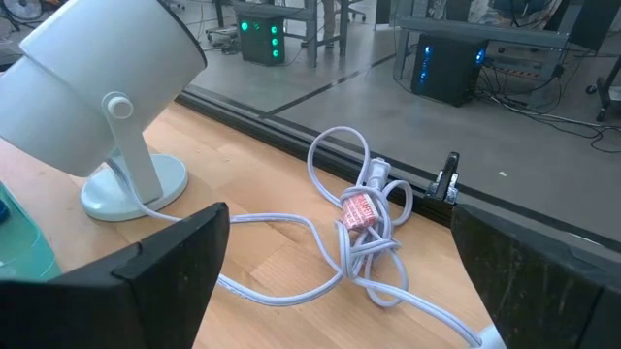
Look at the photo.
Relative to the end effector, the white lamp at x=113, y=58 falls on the left.
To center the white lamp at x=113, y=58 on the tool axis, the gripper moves 0.162 meters left and 0.056 meters up.
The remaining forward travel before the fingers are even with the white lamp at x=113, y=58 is 0.159 meters.
